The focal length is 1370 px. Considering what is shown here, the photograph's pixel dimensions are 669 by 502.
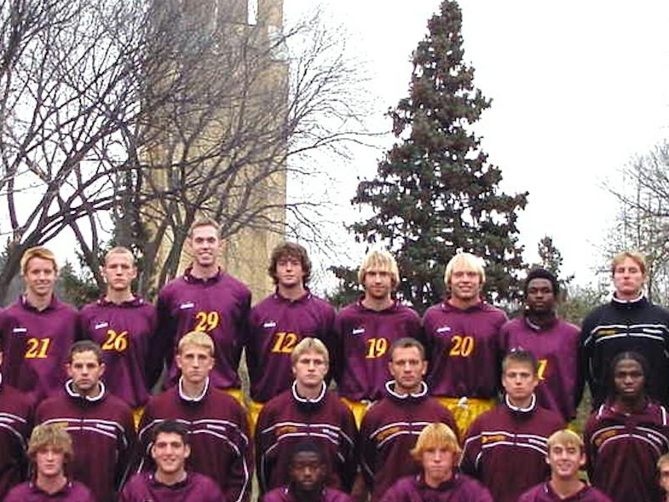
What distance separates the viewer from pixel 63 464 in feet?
27.2

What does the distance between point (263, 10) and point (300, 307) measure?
21077 mm

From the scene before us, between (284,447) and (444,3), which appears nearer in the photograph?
(284,447)

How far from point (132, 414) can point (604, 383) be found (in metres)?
3.08

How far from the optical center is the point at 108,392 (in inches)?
350

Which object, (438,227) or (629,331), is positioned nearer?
(629,331)

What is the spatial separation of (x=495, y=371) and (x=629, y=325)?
39.1 inches

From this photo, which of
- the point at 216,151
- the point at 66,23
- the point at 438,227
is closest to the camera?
the point at 66,23

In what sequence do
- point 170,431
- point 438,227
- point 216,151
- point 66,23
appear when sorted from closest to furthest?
point 170,431
point 66,23
point 216,151
point 438,227

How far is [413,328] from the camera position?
30.8 ft

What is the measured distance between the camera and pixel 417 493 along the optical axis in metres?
8.38

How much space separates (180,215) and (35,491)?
22386 mm

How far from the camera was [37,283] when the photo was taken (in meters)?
9.12

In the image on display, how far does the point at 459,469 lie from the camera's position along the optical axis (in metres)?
8.70

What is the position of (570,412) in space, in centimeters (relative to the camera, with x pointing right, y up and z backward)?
(157, -108, -920)

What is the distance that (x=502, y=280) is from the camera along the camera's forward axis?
3559cm

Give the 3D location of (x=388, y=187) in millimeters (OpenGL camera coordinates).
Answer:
(1434, 1688, -36712)

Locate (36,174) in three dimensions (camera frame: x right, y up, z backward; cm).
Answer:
(-504, 129, -2303)

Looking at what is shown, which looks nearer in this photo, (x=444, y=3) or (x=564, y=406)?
(x=564, y=406)

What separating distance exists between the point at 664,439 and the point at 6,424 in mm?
4098

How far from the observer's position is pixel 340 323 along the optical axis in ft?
31.5

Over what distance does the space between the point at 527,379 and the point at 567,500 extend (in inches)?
30.7

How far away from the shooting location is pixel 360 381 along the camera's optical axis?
31.0 ft
